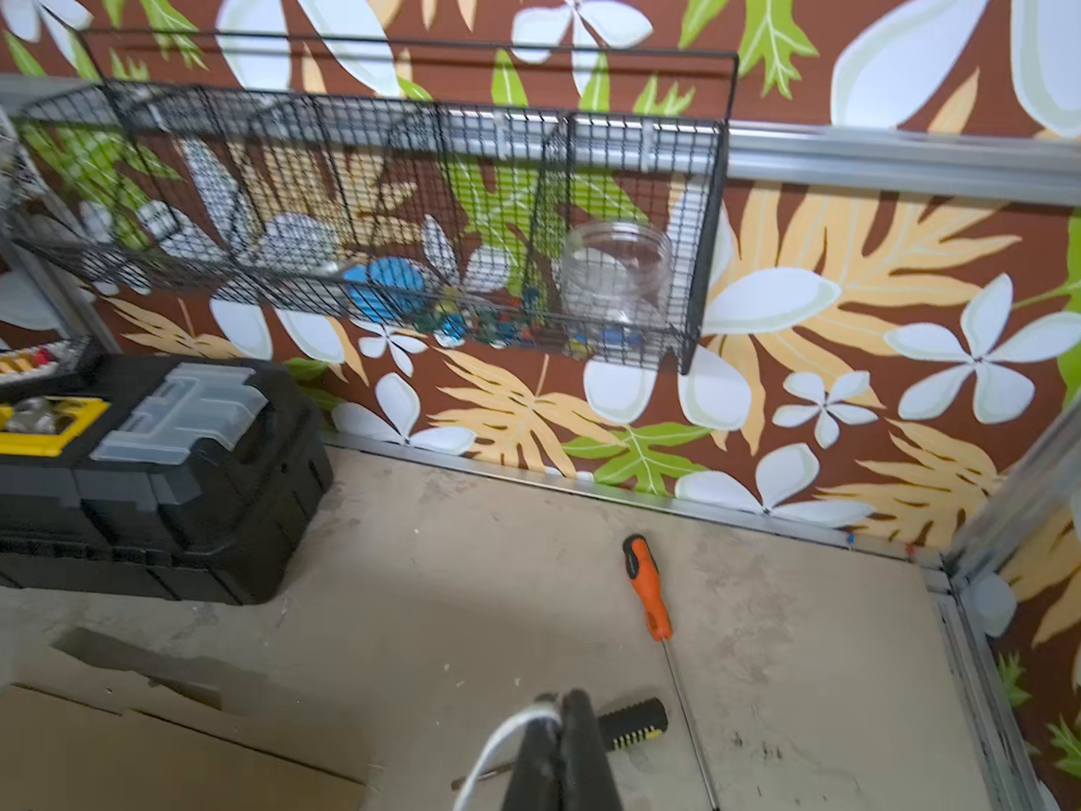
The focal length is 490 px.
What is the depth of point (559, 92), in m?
0.391
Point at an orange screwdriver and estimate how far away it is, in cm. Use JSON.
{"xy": [640, 561], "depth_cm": 53.1}
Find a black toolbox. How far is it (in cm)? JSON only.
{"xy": [170, 506], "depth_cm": 41.7}
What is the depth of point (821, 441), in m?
0.548
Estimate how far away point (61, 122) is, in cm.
50.8
